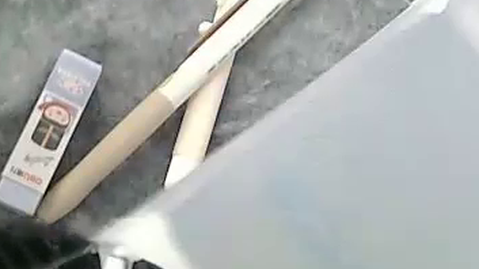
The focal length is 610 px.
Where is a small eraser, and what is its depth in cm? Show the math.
Location: (31, 165)
Edge pixels: (11, 207), (84, 57)
Size in pixels = √((84 − 11)² + (207 − 57)²) = 167 px
Actual size ≈ 6.2 cm
Depth = focal length × actual size ÷ size in pixels = 610 × 6.2 ÷ 167 = 22.6 cm
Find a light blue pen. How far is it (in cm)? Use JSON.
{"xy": [201, 113], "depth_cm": 23.6}
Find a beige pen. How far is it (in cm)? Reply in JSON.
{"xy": [255, 8], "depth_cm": 24.1}
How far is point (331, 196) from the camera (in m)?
0.228
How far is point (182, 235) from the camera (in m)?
0.215
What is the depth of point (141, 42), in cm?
24.1
